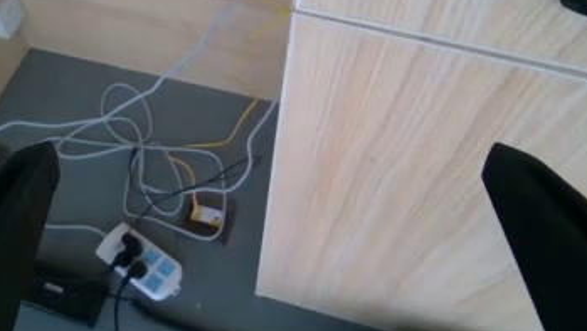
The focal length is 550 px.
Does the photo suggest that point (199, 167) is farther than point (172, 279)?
Yes

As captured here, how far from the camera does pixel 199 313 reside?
1.018 metres

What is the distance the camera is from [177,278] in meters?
1.025

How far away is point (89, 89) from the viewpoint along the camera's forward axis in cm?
120.1

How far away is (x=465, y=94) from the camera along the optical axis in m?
0.454

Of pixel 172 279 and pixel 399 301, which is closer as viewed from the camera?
pixel 399 301

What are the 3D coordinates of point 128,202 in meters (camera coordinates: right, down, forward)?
(-0.328, 0.074, 1.092)

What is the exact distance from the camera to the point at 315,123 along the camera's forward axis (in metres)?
0.527

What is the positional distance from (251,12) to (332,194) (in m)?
0.518

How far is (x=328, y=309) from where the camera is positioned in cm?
96.9

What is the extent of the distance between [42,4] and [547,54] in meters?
1.022

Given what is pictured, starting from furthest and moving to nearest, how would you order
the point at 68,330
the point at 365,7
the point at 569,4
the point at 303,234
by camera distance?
the point at 68,330, the point at 303,234, the point at 365,7, the point at 569,4

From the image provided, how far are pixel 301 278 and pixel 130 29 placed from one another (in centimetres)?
62.6

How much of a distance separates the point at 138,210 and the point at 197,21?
1.268 ft

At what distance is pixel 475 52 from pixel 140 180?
32.74 inches

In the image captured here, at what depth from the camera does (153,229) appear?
3.529ft

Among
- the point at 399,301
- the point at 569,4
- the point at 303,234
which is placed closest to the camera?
the point at 569,4

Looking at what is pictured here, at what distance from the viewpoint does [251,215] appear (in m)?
1.111

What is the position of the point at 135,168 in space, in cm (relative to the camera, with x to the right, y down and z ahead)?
(-32.3, 0.7, 112.6)

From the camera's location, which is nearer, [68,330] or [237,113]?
[68,330]

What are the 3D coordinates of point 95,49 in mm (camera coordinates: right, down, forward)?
(-436, -256, 1205)

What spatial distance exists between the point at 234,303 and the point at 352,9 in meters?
0.744

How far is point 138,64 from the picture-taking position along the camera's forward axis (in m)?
1.219
